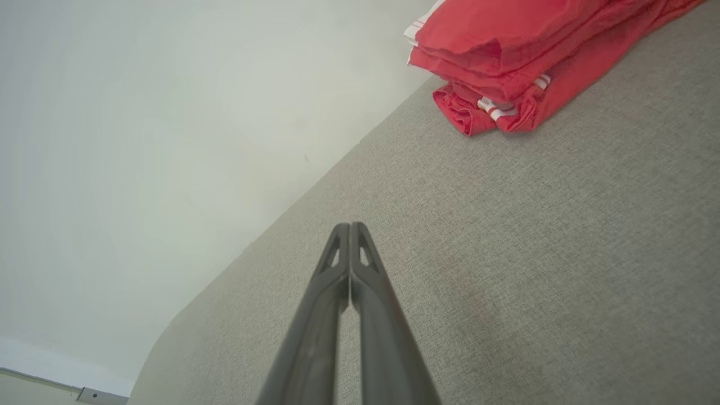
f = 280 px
what is distance between pixel (529,241) and pixel (263,358)
Use inches.
Just about 10.3 inches.
what is distance between pixel (114,221) and pixel (210,42)
Use inches.
Just about 18.3 inches.
what is distance between pixel (523,228) and pixel (340,79)
Use inches.
Just about 18.6 inches.
In this image, which is closer: pixel (523,228) or pixel (180,297)?
Pixel (523,228) sits closer.
Find the distance between pixel (210,42) and the camera. Use inches.
I'd say 18.7 inches.
What's the camera depth reading for pixel (529,241) in inches?
About 6.8 inches.
Quick one: depth of pixel (340,79) in inches?
Depth: 20.8 inches.
Let me know the depth of pixel (114,221). Use inches.
Depth: 24.6 inches.
